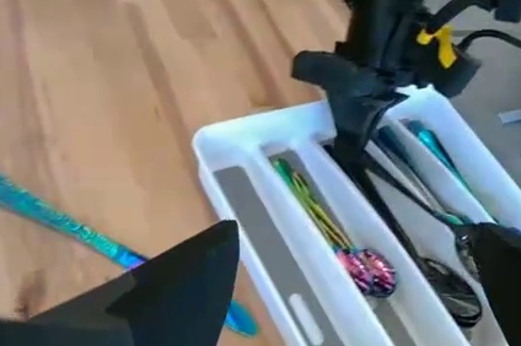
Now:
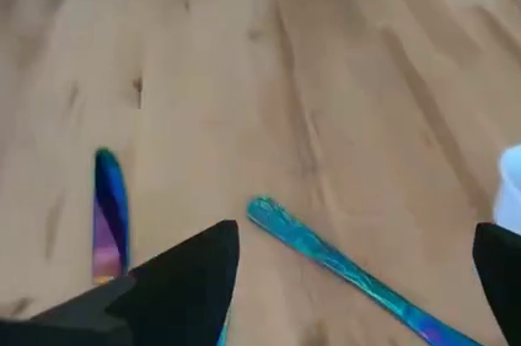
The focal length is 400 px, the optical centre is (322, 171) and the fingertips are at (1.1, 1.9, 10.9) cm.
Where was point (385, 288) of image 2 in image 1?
[103, 238]
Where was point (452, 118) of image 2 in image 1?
[180, 95]
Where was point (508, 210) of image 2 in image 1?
[201, 177]
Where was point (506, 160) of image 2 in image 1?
[198, 138]
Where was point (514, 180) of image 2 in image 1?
[204, 154]
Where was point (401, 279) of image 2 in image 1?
[118, 229]
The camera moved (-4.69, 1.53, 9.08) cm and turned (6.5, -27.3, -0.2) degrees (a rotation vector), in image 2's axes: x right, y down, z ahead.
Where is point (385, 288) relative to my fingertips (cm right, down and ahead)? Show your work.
Same point in image 1: (103, 238)
Lens distortion: small
Without the rotation = (103, 238) rotated by (-6.5, 27.3, 0.2) degrees = (310, 275)
Shift in x = 310 - 385 = -75 px
Pixels from centre = 310 - 322 = -12 px
Depth = (focal length · move right - pixels from centre · move ahead) / shift = (400 · (-4.69) - (-12) · 9.08) / (-75) = (-1876 - (-108.96)) / (-75) = -1767.04 / (-75) = 23.6 cm
Right of the camera = (x - centre x) · depth / focal length = (385 - 322) · 23.6 / 400 = 3.7 cm
Down from the camera = (y - centre y) · depth / focal length = (288 - 171) · 23.6 / 400 = 6.9 cm
Offset = (right, down, depth) - fingertips = (3.7, 6.9, 23.6) - (1.1, 1.9, 10.9) = (2.6, 5.0, 12.7) cm
If I closed now, would that point be between the fingertips? no
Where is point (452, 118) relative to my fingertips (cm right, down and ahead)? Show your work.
Same point in image 1: (180, 95)
Lens distortion: small
Without the rotation = (180, 95) rotated by (-6.5, 27.3, 0.2) degrees = (377, 144)
Shift in x = 377 - 452 = -75 px
Pixels from centre = 377 - 322 = 55 px
Depth = (focal length · move right - pixels from centre · move ahead) / shift = (400 · (-4.69) - 55 · 9.08) / (-75) = (-1876 - 499.4) / (-75) = -2375.4 / (-75) = 31.7 cm
Right of the camera = (x - centre x) · depth / focal length = (452 - 322) · 31.7 / 400 = 10.3 cm
Down from the camera = (y - centre y) · depth / focal length = (118 - 171) · 31.7 / 400 = -4.2 cm
Offset = (right, down, depth) - fingertips = (10.3, -4.2, 31.7) - (1.1, 1.9, 10.9) = (9.2, -6.1, 20.8) cm
If I closed now, would that point be between the fingertips? no
